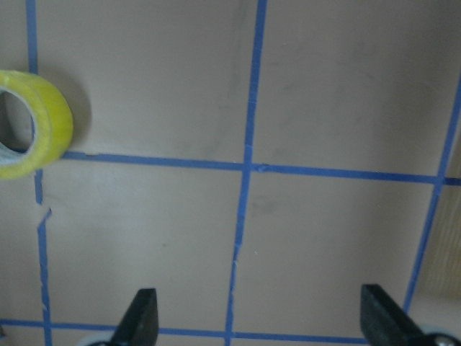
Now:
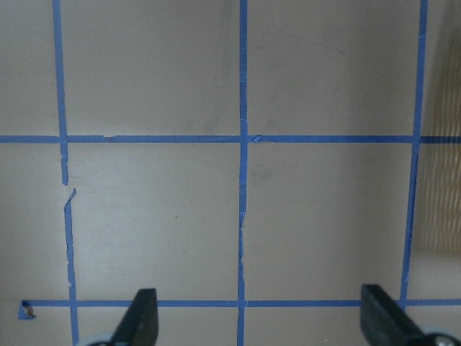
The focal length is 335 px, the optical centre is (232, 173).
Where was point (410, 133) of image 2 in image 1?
[434, 174]
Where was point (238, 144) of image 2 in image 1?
[240, 172]
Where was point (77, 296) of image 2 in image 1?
[51, 318]
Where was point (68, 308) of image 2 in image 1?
[42, 329]
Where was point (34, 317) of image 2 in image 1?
[4, 336]
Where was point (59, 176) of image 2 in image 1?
[32, 194]
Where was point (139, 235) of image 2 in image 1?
[122, 261]
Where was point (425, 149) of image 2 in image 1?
[447, 191]
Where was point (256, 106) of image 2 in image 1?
[265, 131]
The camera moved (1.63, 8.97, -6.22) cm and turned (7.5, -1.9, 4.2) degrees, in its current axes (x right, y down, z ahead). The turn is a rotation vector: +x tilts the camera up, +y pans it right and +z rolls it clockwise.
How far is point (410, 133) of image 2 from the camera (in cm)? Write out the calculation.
Same point in image 1: (434, 174)
Lens distortion: small
Without the rotation = (434, 174) rotated by (-7.5, 1.9, -4.2) degrees = (452, 203)
Disparity in y = 203 − 133 = 70 px
Pixels from centre = 203 − 173 = 30 px
Depth = (focal length × move down − pixels from centre × move ahead) ÷ disparity = (335 × 8.97 − 30 × (-6.22)) ÷ 70 = (3004.95 − (-186.6)) ÷ 70 = 3191.55 ÷ 70 = 45.6 cm
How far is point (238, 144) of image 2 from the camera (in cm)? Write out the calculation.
Same point in image 1: (240, 172)
Lens distortion: small
Without the rotation = (240, 172) rotated by (-7.5, 1.9, -4.2) degrees = (253, 215)
Disparity in y = 215 − 144 = 71 px
Pixels from centre = 215 − 173 = 42 px
Depth = (focal length × move down − pixels from centre × move ahead) ÷ disparity = (335 × 8.97 − 42 × (-6.22)) ÷ 71 = (3004.95 − (-261.24)) ÷ 71 = 3266.19 ÷ 71 = 46.0 cm
